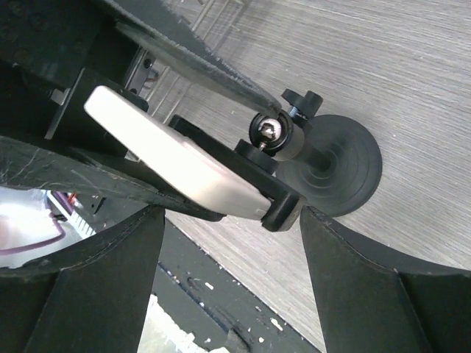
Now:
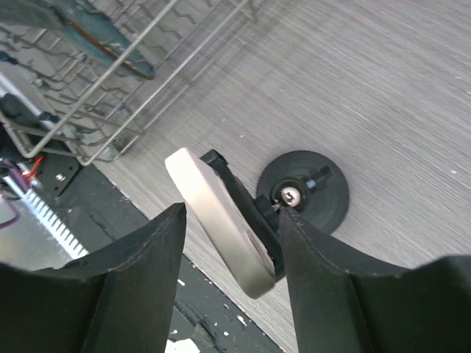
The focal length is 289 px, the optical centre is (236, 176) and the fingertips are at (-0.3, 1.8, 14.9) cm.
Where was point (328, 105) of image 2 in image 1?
[338, 72]
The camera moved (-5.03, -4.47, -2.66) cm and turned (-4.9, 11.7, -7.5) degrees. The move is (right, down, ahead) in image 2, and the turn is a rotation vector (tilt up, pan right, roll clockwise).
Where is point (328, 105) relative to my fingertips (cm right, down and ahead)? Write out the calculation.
In image 1: (338, 72)
Lens distortion: small
With the camera's turn undone = (338, 72) rotated by (4.9, -11.7, 7.5) degrees = (291, 60)
Disparity in y = 60 - 105 = -45 px
Pixels from centre = 60 - 176 = -116 px
Depth = (focal length · move down - pixels from centre · move ahead) / disparity = (289 · (-4.47) - (-116) · (-2.66)) / (-45) = (-1291.83 - 308.56) / (-45) = -1600.39 / (-45) = 35.6 cm
Right of the camera = (x - centre x) · depth / focal length = (328 - 236) · 35.6 / 289 = 11.3 cm
Down from the camera = (y - centre y) · depth / focal length = (105 - 176) · 35.6 / 289 = -8.7 cm
From the fingertips = (right, down, depth) - fingertips = (11.3, -8.7, 35.6) - (-0.3, 1.8, 14.9) = (11.6, -10.5, 20.7) cm
Between the fingers? no
